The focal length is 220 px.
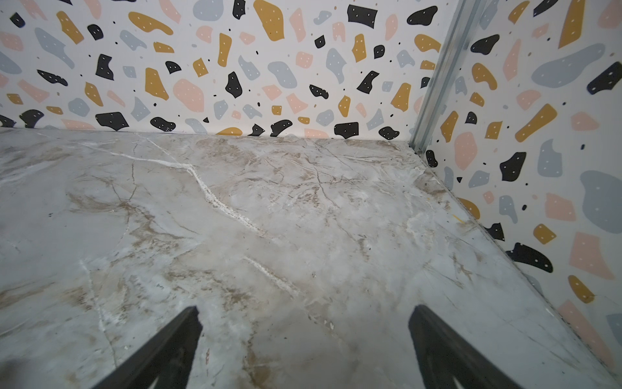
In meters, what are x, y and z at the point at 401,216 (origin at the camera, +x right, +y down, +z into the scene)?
(0.128, 0.031, 0.294)

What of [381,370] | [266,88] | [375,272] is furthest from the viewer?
[266,88]

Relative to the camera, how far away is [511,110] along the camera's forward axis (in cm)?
31.6

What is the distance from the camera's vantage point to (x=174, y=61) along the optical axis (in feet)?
1.33

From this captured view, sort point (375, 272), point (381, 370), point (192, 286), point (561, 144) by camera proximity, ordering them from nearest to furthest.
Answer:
point (381, 370)
point (192, 286)
point (375, 272)
point (561, 144)

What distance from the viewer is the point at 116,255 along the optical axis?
22.4 centimetres

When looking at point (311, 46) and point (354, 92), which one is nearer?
point (311, 46)

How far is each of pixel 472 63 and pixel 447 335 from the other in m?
0.47

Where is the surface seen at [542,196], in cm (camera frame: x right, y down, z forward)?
(29.9, 0.6, 27.6)

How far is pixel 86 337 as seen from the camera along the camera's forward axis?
0.553 feet

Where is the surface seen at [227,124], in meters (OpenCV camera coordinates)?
(-0.171, -0.137, 0.476)

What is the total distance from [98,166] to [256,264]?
1.015 feet

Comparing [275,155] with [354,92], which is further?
[354,92]

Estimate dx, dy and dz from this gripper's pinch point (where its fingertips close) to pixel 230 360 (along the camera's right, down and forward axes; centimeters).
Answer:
(-5.5, 6.7, 6.9)

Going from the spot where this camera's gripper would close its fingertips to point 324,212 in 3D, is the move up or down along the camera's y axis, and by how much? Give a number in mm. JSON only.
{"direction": "up", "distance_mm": 25}

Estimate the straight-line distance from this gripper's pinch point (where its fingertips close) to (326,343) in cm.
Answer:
10.5

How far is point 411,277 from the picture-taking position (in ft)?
0.74

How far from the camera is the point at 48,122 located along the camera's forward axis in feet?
1.48

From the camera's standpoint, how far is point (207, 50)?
1.312ft

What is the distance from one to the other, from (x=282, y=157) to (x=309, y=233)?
171 millimetres

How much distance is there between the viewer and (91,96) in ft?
1.41

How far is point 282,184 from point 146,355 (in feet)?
0.89

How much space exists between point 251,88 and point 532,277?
1.716 feet

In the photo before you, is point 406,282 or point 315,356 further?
point 406,282

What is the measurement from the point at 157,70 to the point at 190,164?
204mm

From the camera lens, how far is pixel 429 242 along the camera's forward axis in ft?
0.86

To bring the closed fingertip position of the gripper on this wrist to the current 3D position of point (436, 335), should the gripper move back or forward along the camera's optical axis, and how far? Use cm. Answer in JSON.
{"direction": "back", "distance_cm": 1.8}
